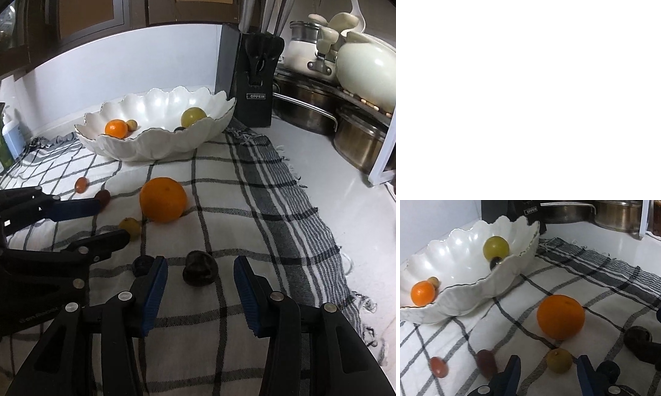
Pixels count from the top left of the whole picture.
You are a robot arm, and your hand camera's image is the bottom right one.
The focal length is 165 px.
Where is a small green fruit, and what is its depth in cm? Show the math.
Position in the image: (559, 360)
Endpoints: (546, 355), (571, 366)
Span in pixels = sqrt((571 - 546)^2 + (366 - 355)^2) = 27 px
True span: about 2.3 cm
Depth = focal length * true span / span in pixels = 165 * 2.3 / 27 = 14.1 cm
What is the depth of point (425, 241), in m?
0.288
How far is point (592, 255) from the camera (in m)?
0.266
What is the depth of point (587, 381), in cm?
8.7
